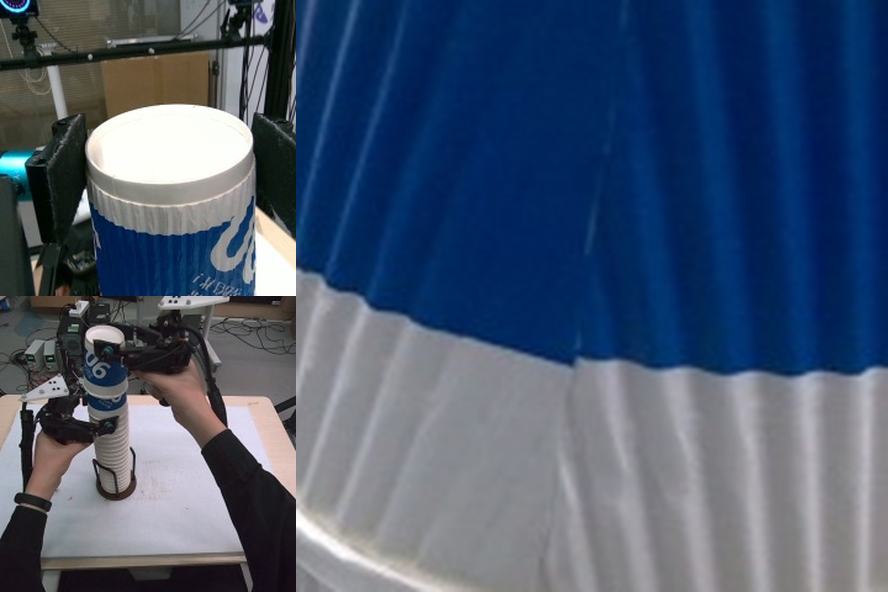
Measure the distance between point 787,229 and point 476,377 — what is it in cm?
1.8

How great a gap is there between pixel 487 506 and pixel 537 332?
0.011 m

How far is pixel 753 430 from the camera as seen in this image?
4.7 cm

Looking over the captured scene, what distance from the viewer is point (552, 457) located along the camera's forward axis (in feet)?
0.152

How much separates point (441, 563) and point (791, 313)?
1.01 inches

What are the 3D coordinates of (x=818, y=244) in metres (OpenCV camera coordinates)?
(0.012, -0.003, 0.045)

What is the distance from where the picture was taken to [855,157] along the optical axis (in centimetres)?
4.4

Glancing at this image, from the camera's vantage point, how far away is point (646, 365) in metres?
0.045

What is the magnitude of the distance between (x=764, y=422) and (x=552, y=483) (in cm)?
1.3

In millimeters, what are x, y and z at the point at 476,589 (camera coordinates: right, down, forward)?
(-7, 18, 49)

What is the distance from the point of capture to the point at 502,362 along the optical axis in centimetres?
4.5

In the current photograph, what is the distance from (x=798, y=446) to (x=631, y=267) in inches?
0.59

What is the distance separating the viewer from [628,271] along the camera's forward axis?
43 millimetres

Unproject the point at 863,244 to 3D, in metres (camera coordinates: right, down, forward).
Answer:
(0.014, -0.003, 0.046)

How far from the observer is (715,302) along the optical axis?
0.045 m

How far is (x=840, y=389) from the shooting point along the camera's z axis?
0.048 m

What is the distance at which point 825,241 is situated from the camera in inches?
1.77
